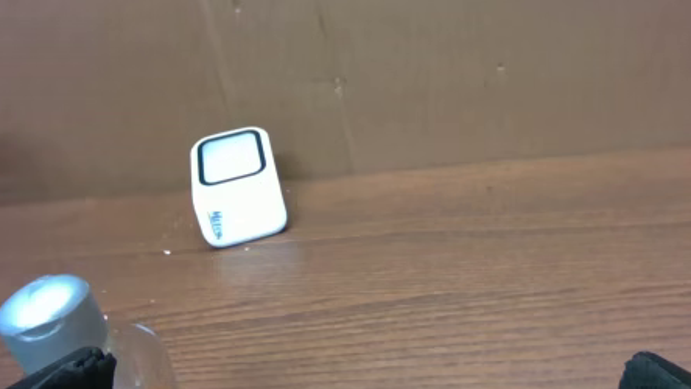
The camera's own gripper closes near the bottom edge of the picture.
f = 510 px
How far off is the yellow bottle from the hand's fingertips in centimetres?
14.4
